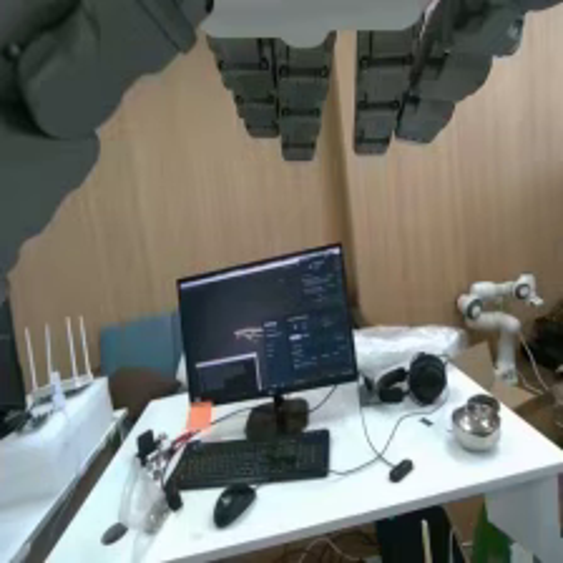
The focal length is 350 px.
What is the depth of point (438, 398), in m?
1.067
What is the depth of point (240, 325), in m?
1.101
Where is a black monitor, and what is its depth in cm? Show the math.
Position in the image: (277, 327)
Edges: (187, 353), (349, 334)
Size in pixels = √((349 - 187)² + (353 - 334)²) = 163 px
Real size ≈ 52.1 cm
Depth = focal length · real size / size in pixels = 350 · 52.1 / 163 = 111.9 cm
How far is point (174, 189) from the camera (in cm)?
273.5
